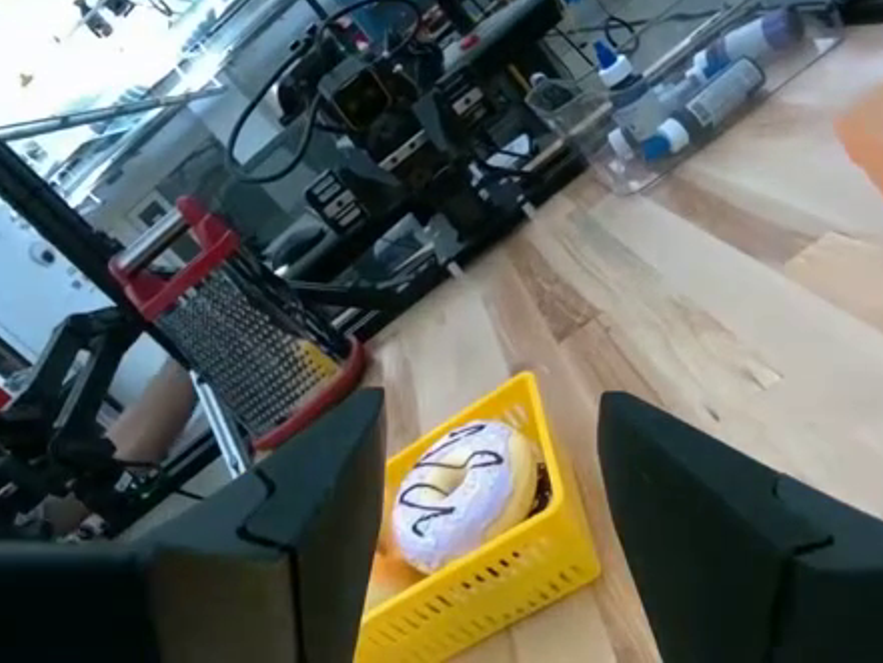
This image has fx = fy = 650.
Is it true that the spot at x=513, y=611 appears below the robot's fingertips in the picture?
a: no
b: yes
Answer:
b
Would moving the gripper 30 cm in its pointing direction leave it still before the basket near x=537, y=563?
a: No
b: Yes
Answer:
a
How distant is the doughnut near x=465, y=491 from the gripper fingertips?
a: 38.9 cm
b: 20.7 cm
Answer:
b
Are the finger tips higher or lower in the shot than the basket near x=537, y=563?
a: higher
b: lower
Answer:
a
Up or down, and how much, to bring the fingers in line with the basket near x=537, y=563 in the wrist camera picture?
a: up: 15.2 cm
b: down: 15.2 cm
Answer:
b
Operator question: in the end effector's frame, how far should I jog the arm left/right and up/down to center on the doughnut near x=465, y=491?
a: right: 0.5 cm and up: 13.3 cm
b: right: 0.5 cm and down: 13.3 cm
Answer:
b
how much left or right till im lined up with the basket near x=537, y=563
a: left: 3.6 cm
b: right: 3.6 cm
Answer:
b
